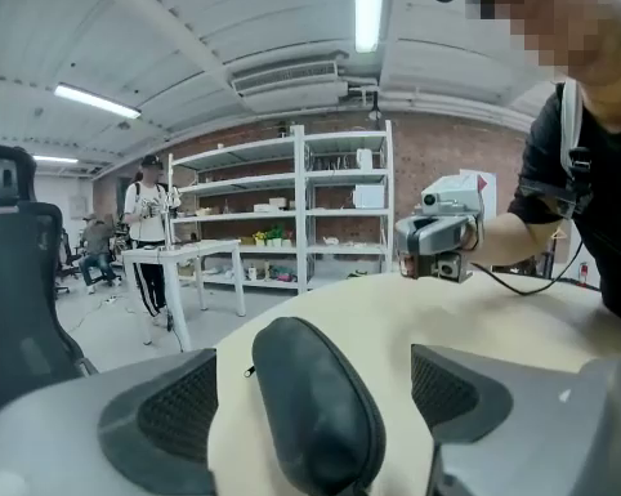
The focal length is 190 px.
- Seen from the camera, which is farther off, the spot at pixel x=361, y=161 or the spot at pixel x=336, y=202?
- the spot at pixel x=336, y=202
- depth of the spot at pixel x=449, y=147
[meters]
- 2.29 m
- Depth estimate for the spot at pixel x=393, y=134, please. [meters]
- 2.42 m
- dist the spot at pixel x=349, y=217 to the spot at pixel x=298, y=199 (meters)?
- 0.88 m
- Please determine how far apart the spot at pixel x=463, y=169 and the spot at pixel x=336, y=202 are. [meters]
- 1.95 m
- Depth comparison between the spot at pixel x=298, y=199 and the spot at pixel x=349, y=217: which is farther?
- the spot at pixel x=349, y=217
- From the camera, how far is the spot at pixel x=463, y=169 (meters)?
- 2.29 m
